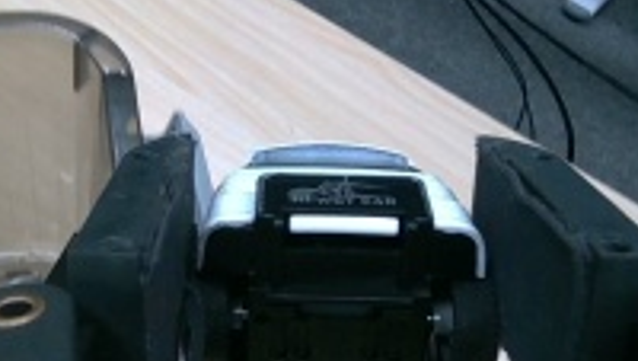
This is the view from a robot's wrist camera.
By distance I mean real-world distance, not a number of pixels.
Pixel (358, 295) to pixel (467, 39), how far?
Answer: I'd say 1.48 m.
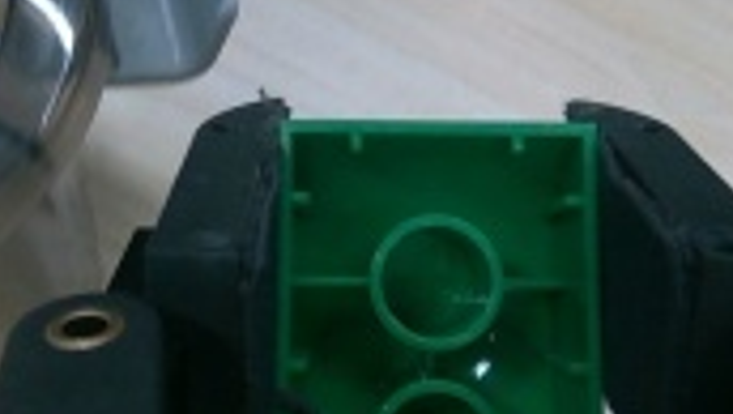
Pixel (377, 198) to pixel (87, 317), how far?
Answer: I'd say 0.03 m.
